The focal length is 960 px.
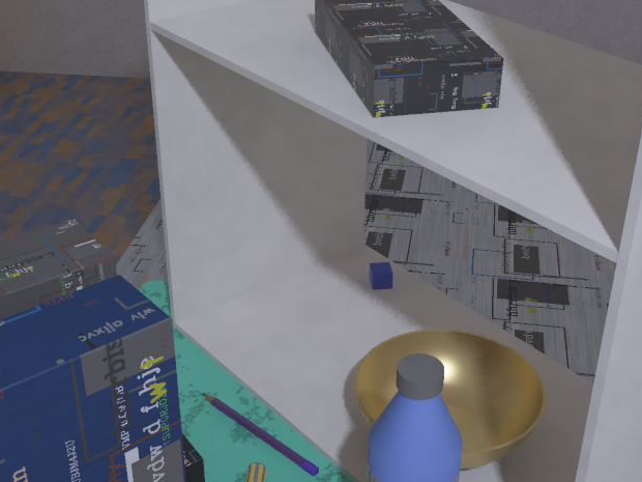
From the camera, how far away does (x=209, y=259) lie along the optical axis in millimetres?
953

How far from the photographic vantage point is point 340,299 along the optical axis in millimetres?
996

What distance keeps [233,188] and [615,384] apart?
19.30 inches

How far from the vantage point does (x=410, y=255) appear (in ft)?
3.564

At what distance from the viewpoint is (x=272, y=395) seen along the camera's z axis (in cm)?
86.4

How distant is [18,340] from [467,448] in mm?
442

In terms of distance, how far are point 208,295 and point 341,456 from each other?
0.251 metres

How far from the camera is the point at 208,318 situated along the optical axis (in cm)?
96.5

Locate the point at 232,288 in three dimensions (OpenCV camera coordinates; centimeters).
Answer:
(-9.1, 4.9, 99.0)

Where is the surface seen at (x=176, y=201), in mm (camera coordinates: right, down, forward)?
(-135, -37, 897)

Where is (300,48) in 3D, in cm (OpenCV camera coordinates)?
(-1.6, -15.1, 75.0)

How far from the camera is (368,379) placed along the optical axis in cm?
82.5

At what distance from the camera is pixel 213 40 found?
762 millimetres

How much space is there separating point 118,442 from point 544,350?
0.540 metres

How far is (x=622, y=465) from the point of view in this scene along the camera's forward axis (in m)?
0.592

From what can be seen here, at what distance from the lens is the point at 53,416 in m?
0.467
